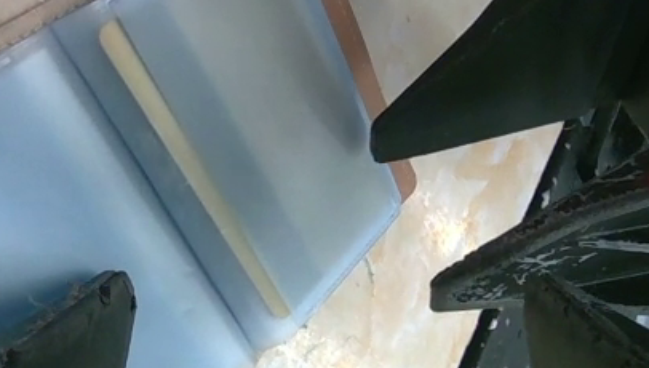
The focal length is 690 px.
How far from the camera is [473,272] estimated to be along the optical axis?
5.99 inches

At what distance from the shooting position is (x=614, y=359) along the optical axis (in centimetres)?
10.2

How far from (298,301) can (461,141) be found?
2.52 inches

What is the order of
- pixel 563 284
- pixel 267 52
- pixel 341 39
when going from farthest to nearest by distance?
pixel 341 39 > pixel 267 52 > pixel 563 284

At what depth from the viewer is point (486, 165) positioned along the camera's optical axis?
27.2 cm

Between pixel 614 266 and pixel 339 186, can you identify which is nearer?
pixel 614 266

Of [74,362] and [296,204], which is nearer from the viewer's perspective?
[74,362]

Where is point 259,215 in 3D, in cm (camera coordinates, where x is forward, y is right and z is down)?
(17.8, -1.7, 0.8)

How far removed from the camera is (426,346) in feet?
0.810

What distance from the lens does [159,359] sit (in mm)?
161

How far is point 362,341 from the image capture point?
0.222 metres

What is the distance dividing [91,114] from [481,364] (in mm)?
185

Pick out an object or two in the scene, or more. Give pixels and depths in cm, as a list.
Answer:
- card holder [5, 202]: 13.7 cm

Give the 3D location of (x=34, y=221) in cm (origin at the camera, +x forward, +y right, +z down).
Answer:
(14.0, -5.9, 0.8)

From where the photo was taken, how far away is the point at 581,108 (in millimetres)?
199

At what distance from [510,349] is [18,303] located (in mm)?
206

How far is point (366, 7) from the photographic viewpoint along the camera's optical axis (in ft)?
0.727
